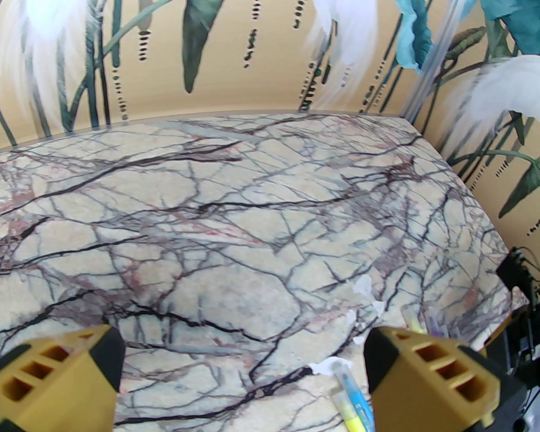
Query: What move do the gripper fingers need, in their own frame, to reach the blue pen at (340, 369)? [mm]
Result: 107 millimetres to the right, then 176 millimetres down, then 73 millimetres forward
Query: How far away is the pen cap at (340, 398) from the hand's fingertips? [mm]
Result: 222 millimetres
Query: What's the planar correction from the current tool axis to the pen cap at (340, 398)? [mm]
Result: 104 millimetres to the right, then 191 millimetres down
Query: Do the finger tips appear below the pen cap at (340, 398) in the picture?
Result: no
